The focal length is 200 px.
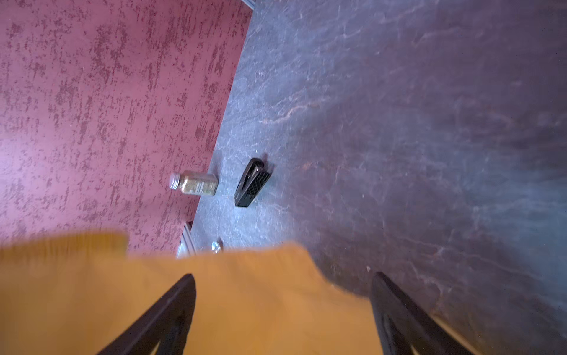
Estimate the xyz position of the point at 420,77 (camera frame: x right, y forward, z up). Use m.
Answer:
(0.158, 0.222, 0.100)

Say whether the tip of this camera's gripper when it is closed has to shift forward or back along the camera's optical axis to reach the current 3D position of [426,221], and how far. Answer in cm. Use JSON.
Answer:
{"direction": "forward", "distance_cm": 10.4}

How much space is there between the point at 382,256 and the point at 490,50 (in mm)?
212

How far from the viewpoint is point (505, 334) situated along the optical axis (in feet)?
0.496

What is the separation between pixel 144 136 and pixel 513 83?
715mm

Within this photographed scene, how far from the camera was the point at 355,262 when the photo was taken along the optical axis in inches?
9.61

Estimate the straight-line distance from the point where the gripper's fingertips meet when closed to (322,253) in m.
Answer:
0.206

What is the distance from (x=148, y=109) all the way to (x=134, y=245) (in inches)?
16.42

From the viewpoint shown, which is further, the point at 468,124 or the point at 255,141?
the point at 255,141

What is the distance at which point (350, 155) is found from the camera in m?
0.273

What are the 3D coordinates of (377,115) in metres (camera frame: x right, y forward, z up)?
(0.124, 0.253, 0.069)

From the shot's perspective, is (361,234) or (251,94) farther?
(251,94)

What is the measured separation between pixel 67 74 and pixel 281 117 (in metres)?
0.500

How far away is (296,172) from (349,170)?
0.326ft

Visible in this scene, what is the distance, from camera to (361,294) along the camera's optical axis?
23.4 cm

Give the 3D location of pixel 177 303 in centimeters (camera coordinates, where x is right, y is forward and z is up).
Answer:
(-4.1, 7.9, -4.9)

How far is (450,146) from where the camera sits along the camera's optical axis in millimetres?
193

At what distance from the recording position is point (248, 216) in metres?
0.433

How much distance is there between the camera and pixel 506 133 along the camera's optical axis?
16.7 centimetres

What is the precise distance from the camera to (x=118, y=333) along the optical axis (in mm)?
170

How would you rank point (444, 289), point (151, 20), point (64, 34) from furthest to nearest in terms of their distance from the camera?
point (151, 20) → point (64, 34) → point (444, 289)

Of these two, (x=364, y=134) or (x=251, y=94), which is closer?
(x=364, y=134)

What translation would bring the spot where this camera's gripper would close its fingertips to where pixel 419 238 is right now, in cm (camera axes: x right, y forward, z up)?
(14.2, 10.6, -1.2)

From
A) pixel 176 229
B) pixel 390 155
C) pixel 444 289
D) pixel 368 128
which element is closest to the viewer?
pixel 444 289

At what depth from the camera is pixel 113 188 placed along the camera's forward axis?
571mm

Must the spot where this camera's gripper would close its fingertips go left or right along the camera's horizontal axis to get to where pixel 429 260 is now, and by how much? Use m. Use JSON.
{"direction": "right", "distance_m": 0.146}

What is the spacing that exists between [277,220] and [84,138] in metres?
0.533
